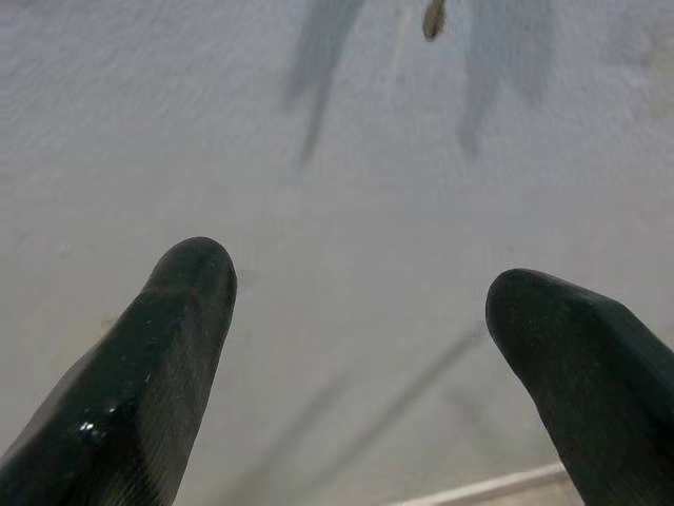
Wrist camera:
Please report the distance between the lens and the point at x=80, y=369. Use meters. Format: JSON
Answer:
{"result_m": 0.060}
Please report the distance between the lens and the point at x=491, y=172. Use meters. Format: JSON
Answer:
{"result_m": 0.229}
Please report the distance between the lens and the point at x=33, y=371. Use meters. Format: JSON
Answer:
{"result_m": 0.253}
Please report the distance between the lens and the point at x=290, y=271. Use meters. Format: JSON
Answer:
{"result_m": 0.245}
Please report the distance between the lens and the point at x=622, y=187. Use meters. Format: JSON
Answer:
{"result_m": 0.261}
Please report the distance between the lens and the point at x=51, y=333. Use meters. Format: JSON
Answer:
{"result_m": 0.236}
